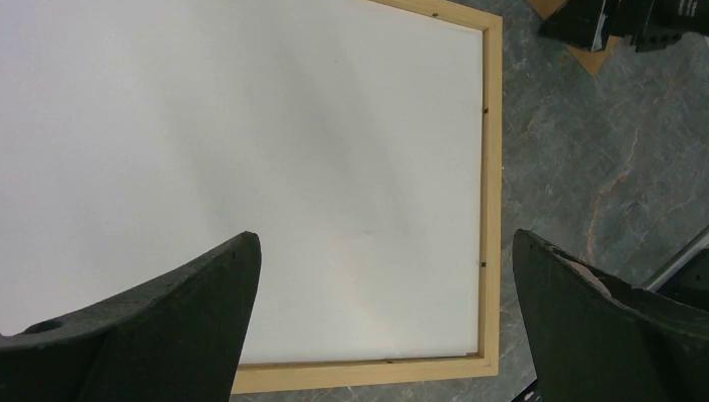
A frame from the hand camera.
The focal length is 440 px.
Comparing how far pixel (118, 398) and pixel (371, 55) are from the camera, the farther is pixel (371, 55).
The additional distance from the camera to pixel (129, 272), beyond pixel (544, 383), is 196 millimeters.
In this image, the depth of pixel (450, 398) is roughly 379 millimeters.
The camera's distance to pixel (340, 329) comes out to 354 millimeters.
The distance separating pixel (340, 329) and pixel (345, 190) is roughly 112 millimeters.
distance from pixel (118, 398) to pixel (371, 55) is roughly 351 millimeters
A string stretched from pixel (544, 383) to pixel (129, 272) would measure 284 millimeters.
The distance between the lens and pixel (345, 190) is 366 millimeters.
